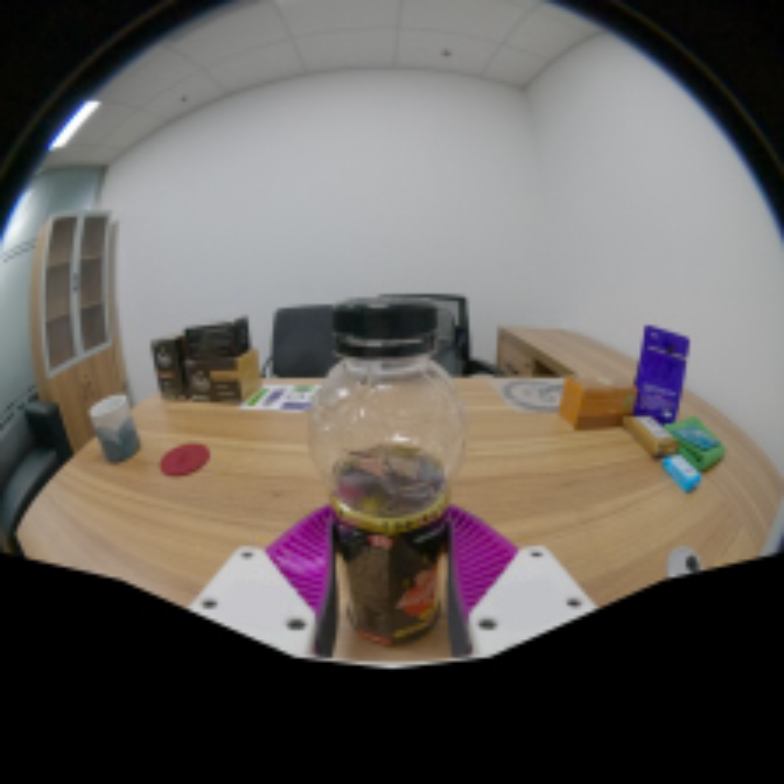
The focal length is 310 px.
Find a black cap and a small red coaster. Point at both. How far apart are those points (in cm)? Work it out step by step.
Black cap: pixel (379, 327), depth ≈ 9.3 cm
Small red coaster: pixel (187, 460), depth ≈ 37.8 cm
Offset in the image plane ≈ 33.4 cm
Depth offset = 37.8 − 9.3 = 28.5 cm
Distance = √(offset in the image plane² + depth offset²) = √(33.4² + 28.5²) = 43.9 cm
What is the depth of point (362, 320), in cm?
9.3
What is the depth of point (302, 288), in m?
1.678
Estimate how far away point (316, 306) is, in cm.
148.4
